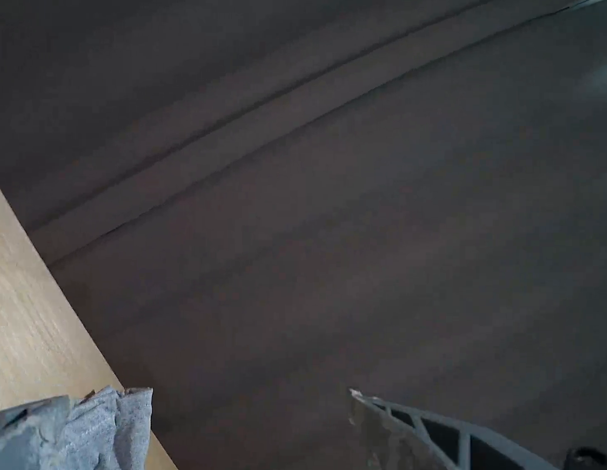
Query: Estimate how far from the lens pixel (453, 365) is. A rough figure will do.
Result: Maybe 96 cm.
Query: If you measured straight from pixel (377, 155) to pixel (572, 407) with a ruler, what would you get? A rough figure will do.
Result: Around 85 cm, point to point.
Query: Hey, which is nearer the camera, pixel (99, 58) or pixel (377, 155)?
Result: It looks like pixel (99, 58) is nearer.
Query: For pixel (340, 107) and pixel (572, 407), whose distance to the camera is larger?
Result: Pixel (572, 407) is deeper.
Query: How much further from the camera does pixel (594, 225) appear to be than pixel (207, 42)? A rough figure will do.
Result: About 25 cm.
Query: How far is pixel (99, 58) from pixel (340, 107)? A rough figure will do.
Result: The distance is about 47 cm.
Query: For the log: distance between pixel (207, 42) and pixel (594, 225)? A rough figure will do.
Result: About 97 cm.
